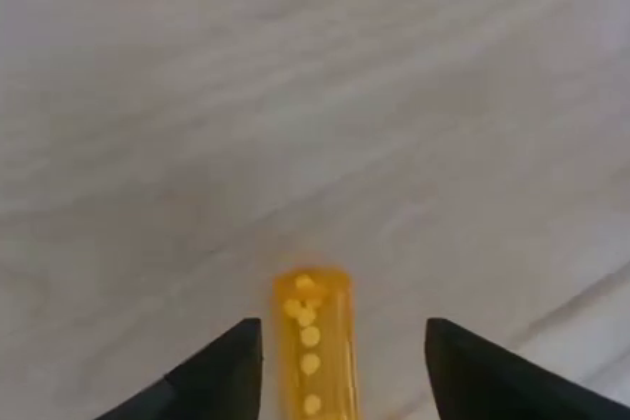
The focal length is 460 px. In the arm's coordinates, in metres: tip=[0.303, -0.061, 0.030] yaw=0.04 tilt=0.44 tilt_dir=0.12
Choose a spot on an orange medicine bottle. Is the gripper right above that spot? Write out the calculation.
Orange medicine bottle: at (318, 373)
Where the gripper would land: (298, 299)
Gap right in the image: about 0.004 m
Gap up in the image: about -0.022 m
Image right, in the arm's axes = (cos(yaw), sin(yaw)) = (cos(0.04), sin(0.04)) = (0.999, 0.040)
Image up, in the arm's axes = (-sin(yaw), cos(yaw)) = (-0.040, 0.999)
Move = gap right * image right + gap up * image up = 0.004 * (0.999, 0.040) + (-0.022) * (-0.040, 0.999) = (0.005, -0.022) m
New position = tip + move = (0.303, -0.061) + (0.005, -0.022) = (0.308, -0.083) m
Length of the move = sqrt(0.005^2 + (-0.022)^2) = 0.023 m
Lined up (within 0.02 m)? 0.023 >= 0.02, so no
